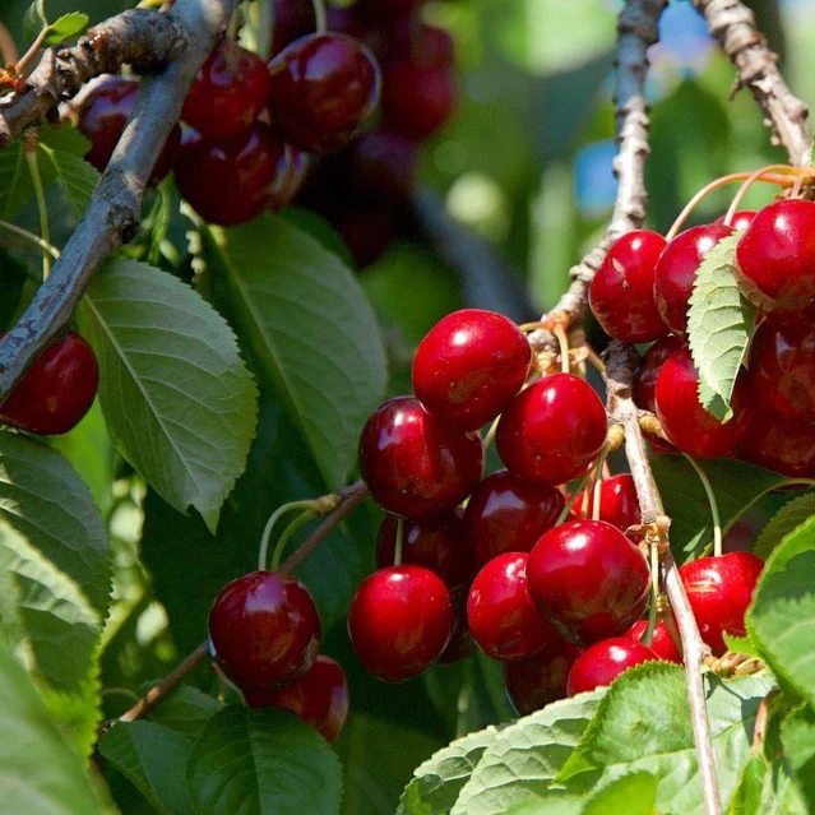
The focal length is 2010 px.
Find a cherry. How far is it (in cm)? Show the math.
Position in the image: (471, 367)
Edges: (430, 411), (512, 320)
Apparent span = √((512 - 430)² + (411 - 320)²) = 122 px
True span ≈ 2.3 cm
Distance from the camera = focal length · true span / apparent span = 2010 · 2.3 / 122 = 37.9 cm
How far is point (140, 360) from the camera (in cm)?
39.8
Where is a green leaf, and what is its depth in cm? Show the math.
Position in the image: (170, 385)
Edges: (119, 260), (216, 526)
Apparent span = √((216 - 119)² + (526 - 260)²) = 283 px
True span ≈ 5.6 cm
Distance from the camera = focal length · true span / apparent span = 2010 · 5.6 / 283 = 39.8 cm
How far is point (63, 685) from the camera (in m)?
0.357
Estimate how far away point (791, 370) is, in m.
0.375
